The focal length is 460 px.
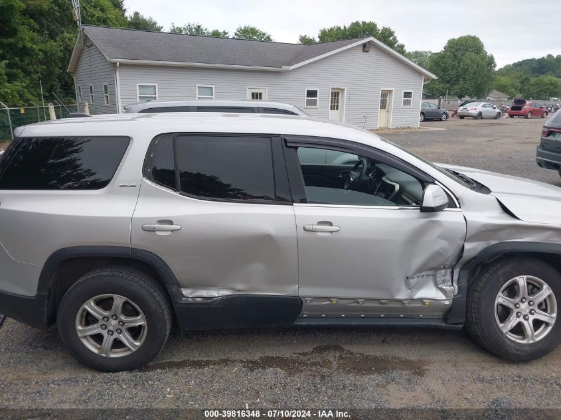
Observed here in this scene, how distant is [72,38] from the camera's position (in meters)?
32.7

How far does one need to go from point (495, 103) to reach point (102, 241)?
56.8 metres

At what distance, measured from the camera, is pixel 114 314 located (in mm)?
3146

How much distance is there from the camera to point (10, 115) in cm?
1802

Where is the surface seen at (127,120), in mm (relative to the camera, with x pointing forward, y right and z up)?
(3361, -1118, 653)

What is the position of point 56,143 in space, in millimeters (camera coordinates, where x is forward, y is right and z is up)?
(3227, -1565, 465)

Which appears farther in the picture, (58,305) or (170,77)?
(170,77)

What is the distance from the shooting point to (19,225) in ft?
10.1

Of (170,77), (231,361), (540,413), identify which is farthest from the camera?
(170,77)

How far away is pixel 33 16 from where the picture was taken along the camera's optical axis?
1195 inches

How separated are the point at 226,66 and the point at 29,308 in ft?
61.9

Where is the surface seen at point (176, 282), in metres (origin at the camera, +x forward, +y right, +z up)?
(3.15, -0.71, -0.50)

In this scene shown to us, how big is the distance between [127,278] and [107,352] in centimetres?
56

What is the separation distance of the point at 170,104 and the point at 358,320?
21.2ft

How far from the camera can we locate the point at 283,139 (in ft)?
10.6

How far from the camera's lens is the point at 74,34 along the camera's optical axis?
111ft

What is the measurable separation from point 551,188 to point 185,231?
3.05 metres

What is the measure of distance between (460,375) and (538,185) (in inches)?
72.3

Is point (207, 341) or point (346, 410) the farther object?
point (207, 341)

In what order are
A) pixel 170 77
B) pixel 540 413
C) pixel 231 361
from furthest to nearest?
pixel 170 77
pixel 231 361
pixel 540 413

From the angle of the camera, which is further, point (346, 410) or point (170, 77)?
point (170, 77)

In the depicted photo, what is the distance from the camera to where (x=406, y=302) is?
3225 mm

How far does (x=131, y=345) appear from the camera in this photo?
3.19m
